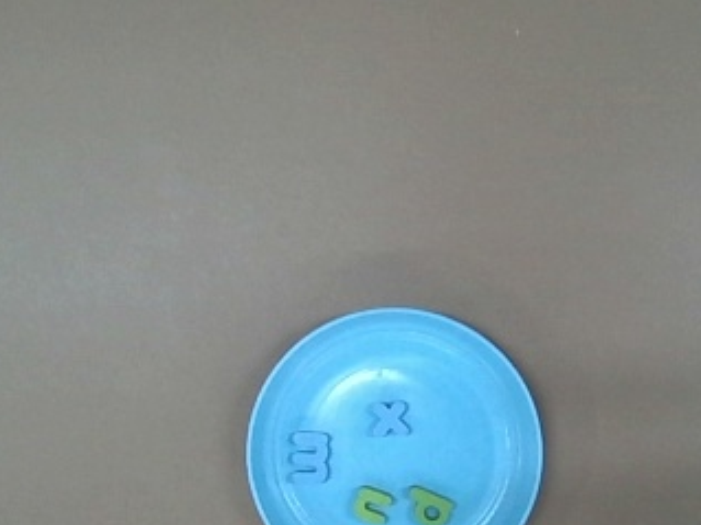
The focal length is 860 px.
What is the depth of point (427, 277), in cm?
59.0
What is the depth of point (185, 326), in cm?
59.1
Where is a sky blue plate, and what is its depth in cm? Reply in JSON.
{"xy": [451, 440], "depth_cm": 59.7}
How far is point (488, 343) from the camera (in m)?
0.568
